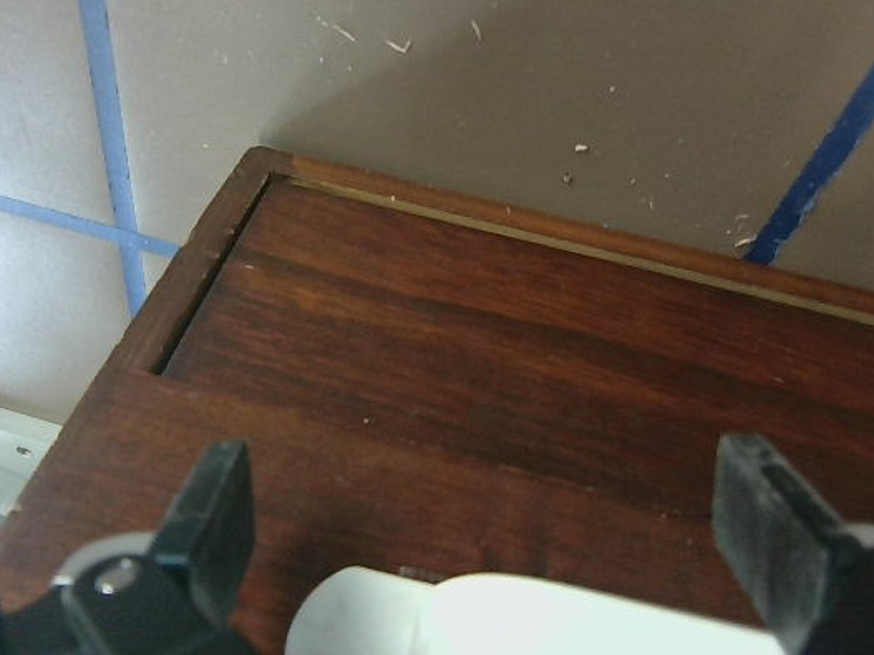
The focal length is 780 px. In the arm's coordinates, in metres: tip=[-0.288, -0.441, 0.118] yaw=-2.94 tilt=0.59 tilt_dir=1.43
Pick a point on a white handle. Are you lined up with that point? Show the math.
White handle: at (513, 614)
Going straight down, the gripper lands at: (549, 115)
Offset right in the image ≈ 0.011 m, ignoring height (the point only appears left of the landing spot because of the viewpoint)
Offset up in the image ≈ -0.036 m
Image right, in the arm's axes = (cos(yaw), sin(yaw)) = (cos(-2.94), sin(-2.94)) = (-0.980, -0.200)
Image up, in the arm's axes = (-sin(yaw), cos(yaw)) = (0.200, -0.980)
Move = offset right × image right + offset up × image up = 0.011 × (-0.980, -0.200) + (-0.036) × (0.200, -0.980) = (-0.018, 0.033) m
New position = tip + move = (-0.288, -0.441) + (-0.018, 0.033) = (-0.306, -0.408) m
Length of the move = √((-0.018)² + 0.033²) = 0.038 m
Lined up (within 0.02 m)? 0.038 ≥ 0.02, so no
